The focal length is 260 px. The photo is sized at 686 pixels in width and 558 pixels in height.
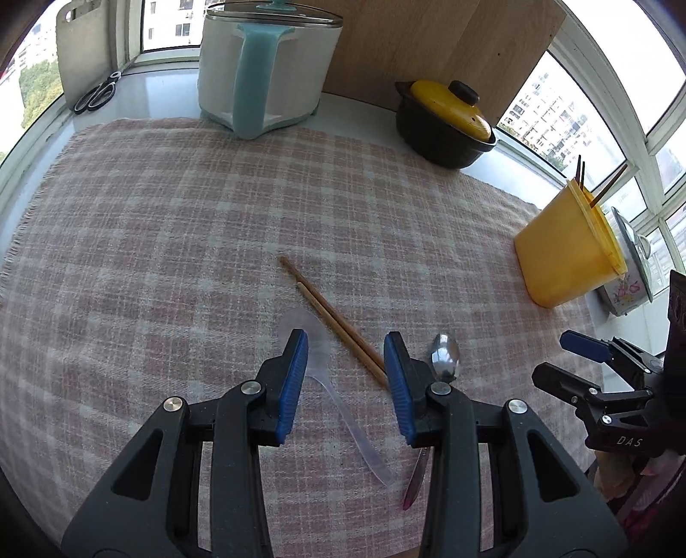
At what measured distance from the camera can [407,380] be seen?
0.082 metres

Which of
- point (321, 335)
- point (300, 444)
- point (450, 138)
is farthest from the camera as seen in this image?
point (450, 138)

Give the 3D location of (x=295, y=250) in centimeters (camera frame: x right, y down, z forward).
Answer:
(-4.1, -1.7, 21.9)

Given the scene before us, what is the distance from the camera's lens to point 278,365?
93mm

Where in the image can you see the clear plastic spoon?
[326, 374]

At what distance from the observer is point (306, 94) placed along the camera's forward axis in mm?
266

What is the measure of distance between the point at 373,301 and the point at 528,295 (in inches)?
9.52

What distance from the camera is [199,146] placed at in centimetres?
24.1

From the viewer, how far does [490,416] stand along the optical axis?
0.063m

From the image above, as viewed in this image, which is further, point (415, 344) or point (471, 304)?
point (471, 304)

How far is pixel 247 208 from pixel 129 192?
13.2 centimetres

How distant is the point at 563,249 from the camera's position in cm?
24.4

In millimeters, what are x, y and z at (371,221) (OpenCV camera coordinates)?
(28, -50, 264)

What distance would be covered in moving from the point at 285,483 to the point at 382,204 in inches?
10.84

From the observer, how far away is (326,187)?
0.266 metres

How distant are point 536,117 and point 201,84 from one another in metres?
2.517

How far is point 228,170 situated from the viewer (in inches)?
9.39

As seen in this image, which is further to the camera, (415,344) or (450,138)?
(450,138)
